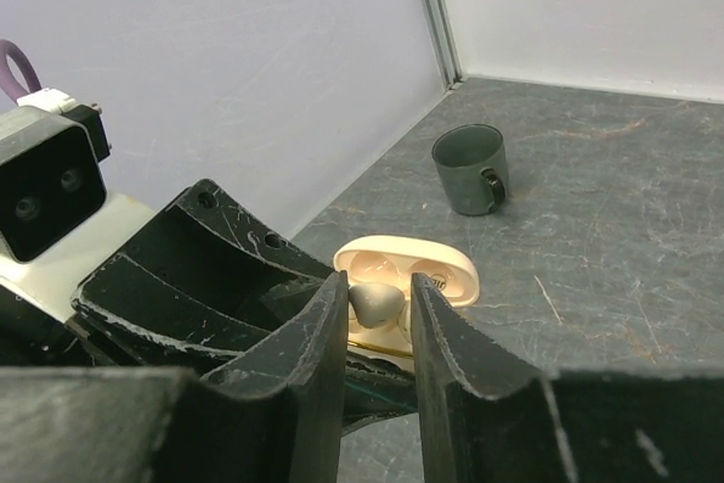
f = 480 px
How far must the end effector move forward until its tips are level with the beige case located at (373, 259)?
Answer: 1.7 centimetres
